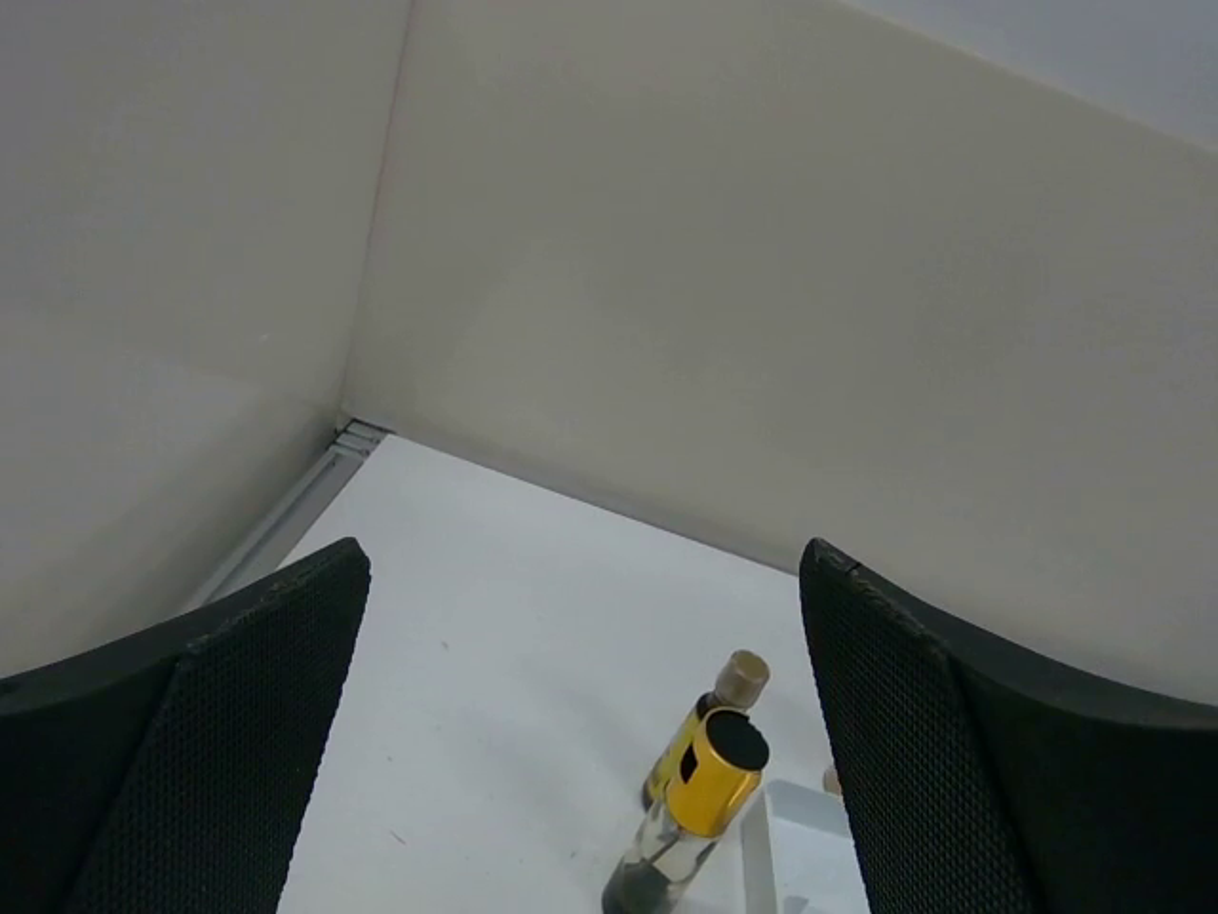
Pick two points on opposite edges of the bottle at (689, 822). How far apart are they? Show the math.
True size ≈ 3.9 cm
Edge pixels: (655, 802), (718, 839)
Apparent size = sqrt((718 - 655)^2 + (839 - 802)^2) = 73 px
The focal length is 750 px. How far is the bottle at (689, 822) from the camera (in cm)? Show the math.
Depth = focal length * true size / apparent size = 750 * 3.9 / 73 = 40.1 cm
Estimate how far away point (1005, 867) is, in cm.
7.2
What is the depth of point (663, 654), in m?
0.69
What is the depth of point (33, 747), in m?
0.06
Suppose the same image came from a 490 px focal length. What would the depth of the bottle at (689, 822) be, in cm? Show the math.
Depth = focal length * true size / apparent size = 490 * 3.9 / 73 = 26.2 cm
